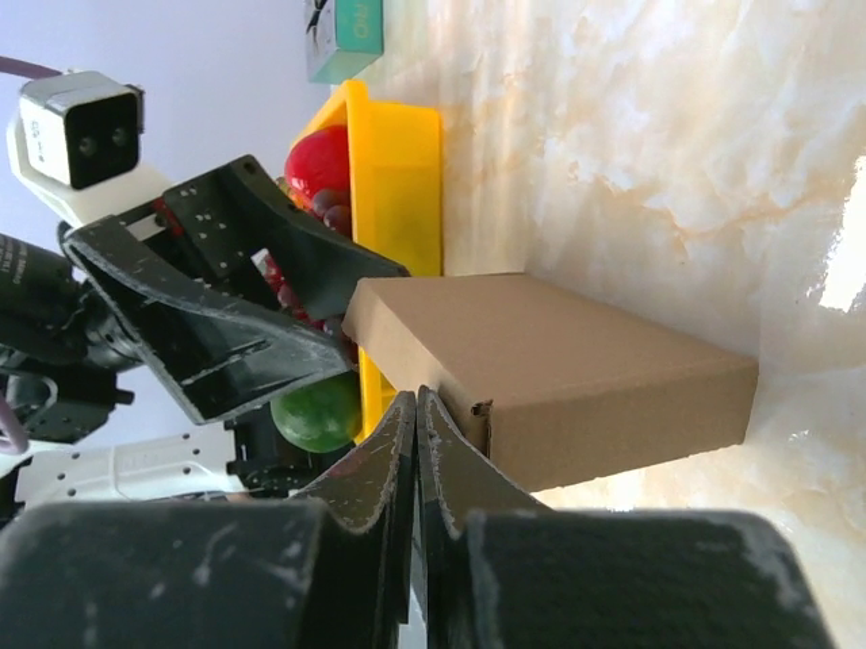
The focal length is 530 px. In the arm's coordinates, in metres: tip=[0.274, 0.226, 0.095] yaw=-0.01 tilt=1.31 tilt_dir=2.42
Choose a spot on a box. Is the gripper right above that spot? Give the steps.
Box: at (566, 386)
Spot straight below the gripper: (664, 374)
Offset right in the picture ~ 0.029 m (measured in the arm's xy plane; from this camera angle, the point appears left of the landing spot)
Offset up in the picture ~ 0.010 m (measured in the arm's xy plane; from this camera angle, the point appears below the landing spot)
Picture right, in the arm's axes = (cos(yaw), sin(yaw)) = (cos(-0.01), sin(-0.01)) = (1.000, -0.010)
Picture up, in the arm's axes = (-sin(yaw), cos(yaw)) = (0.010, 1.000)
Move = offset right * picture right + offset up * picture up = 0.029 * (1.000, -0.010) + 0.010 * (0.010, 1.000) = (0.029, 0.010) m
New position = tip + move = (0.274, 0.226) + (0.029, 0.010) = (0.303, 0.236) m
Length of the move = sqrt(0.029**2 + 0.010**2) = 0.031 m
Lined up (within 0.02 m)? 0.031 >= 0.02, so no
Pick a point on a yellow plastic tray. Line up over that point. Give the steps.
Yellow plastic tray: at (395, 138)
Spot straight below the gripper: (664, 374)
Offset right in the picture ~ -0.197 m
Offset up in the picture ~ 0.102 m
Picture right, in the arm's axes = (cos(yaw), sin(yaw)) = (cos(-0.01), sin(-0.01)) = (1.000, -0.010)
Picture up, in the arm's axes = (-sin(yaw), cos(yaw)) = (0.010, 1.000)
Move = offset right * picture right + offset up * picture up = -0.197 * (1.000, -0.010) + 0.102 * (0.010, 1.000) = (-0.196, 0.104) m
New position = tip + move = (0.274, 0.226) + (-0.196, 0.104) = (0.078, 0.330) m
Length of the move = sqrt((-0.196)**2 + 0.104**2) = 0.222 m
Already lined up (within 0.02 m)? 0.222 >= 0.02, so no
